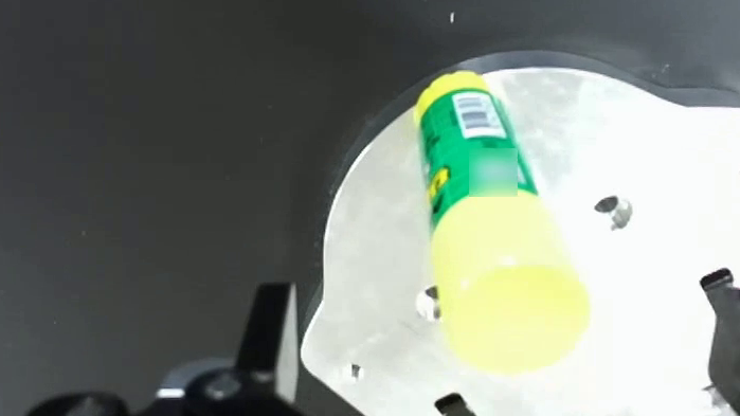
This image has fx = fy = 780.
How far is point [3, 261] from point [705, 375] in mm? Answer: 280
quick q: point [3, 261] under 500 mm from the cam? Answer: Yes
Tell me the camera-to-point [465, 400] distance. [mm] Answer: 312
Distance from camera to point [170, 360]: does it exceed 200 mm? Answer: Yes
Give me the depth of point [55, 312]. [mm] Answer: 313
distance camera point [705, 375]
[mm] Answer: 308
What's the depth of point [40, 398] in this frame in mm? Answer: 334
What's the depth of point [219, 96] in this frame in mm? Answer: 272
